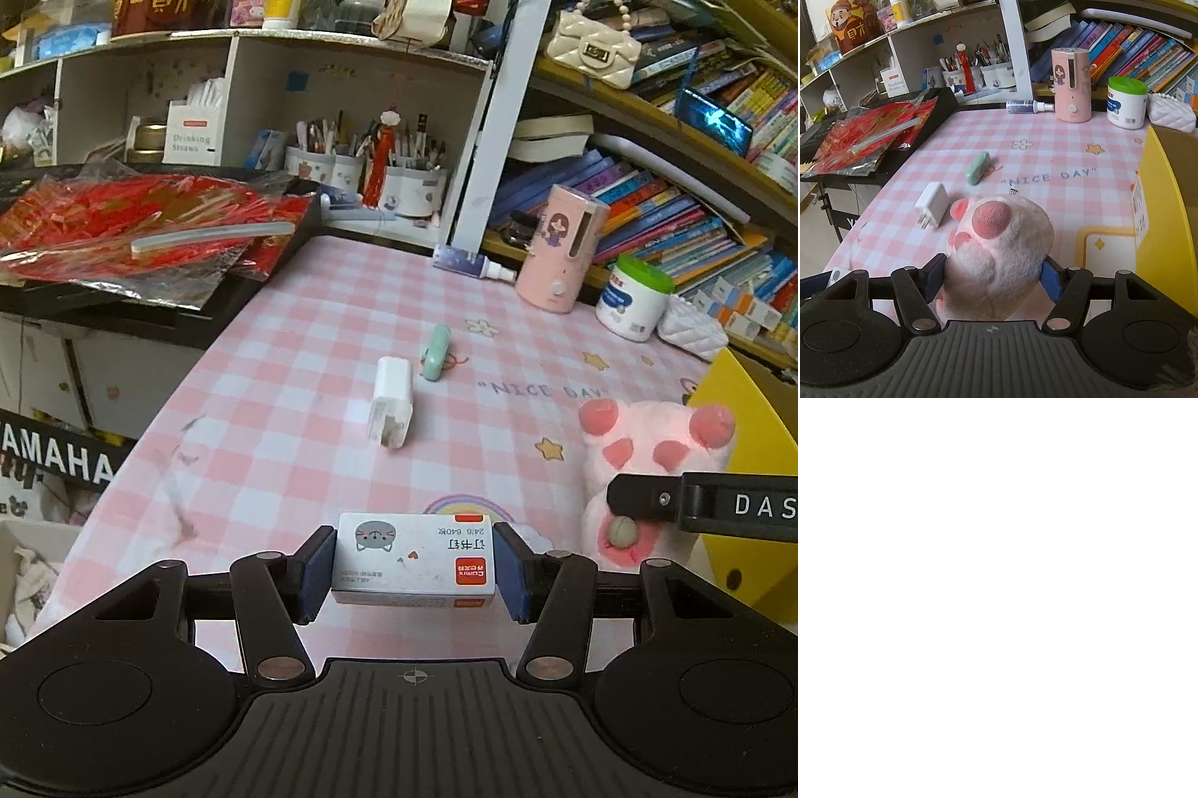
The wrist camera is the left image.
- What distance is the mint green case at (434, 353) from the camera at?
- 396 millimeters.
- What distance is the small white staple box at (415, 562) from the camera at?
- 132 millimeters.
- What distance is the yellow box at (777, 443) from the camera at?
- 253 millimeters.
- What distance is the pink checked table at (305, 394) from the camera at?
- 354 millimeters.
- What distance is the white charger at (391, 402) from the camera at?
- 303 millimeters.
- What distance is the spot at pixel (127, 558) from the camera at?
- 212 millimeters.
